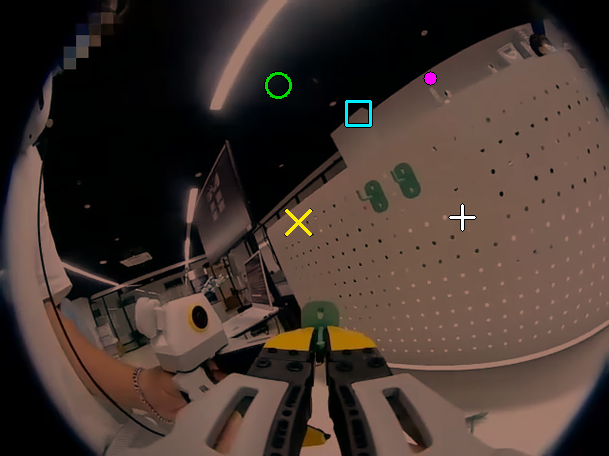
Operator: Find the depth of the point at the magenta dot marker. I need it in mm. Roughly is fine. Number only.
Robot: 1756
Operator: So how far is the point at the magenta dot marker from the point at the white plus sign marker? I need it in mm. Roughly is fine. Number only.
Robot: 2941
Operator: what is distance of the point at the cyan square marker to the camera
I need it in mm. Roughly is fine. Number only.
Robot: 2532
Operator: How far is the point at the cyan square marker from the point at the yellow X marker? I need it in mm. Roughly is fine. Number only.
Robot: 2832
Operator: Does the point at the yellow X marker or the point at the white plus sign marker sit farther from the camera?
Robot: point at the yellow X marker
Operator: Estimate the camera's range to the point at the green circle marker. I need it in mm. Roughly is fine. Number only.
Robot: 1825
